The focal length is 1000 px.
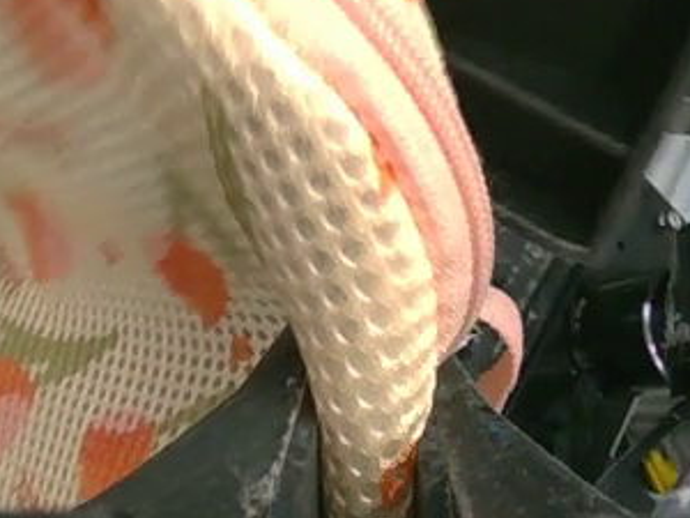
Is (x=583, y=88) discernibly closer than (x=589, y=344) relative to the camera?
Yes

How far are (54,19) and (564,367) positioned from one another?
17.24 inches

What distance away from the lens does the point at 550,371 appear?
1.709ft

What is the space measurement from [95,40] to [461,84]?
0.216 feet

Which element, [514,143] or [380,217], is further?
[514,143]

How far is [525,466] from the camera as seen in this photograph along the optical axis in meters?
0.088

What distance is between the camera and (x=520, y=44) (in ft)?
0.523

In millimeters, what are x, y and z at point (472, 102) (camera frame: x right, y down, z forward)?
(22, -27, 167)

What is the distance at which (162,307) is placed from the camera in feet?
0.478

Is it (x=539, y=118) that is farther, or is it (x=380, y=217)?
(x=539, y=118)

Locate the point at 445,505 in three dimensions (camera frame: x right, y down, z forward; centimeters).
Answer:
(0.8, 2.0, 8.2)

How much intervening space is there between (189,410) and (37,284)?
1.21 inches

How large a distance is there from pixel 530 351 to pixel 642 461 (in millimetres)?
101

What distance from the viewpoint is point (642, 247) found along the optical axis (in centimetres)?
55.7

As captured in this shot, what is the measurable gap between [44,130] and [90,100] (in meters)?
0.011

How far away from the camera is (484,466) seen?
0.288 feet

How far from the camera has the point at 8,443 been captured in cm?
15.7

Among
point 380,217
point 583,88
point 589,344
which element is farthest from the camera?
point 589,344

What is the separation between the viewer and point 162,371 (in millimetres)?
148

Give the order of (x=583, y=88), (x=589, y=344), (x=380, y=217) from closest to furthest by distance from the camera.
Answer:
(x=380, y=217)
(x=583, y=88)
(x=589, y=344)

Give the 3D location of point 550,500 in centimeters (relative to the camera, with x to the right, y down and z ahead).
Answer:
(1.7, 1.9, 8.0)

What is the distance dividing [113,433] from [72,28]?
0.061m

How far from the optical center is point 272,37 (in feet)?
0.330
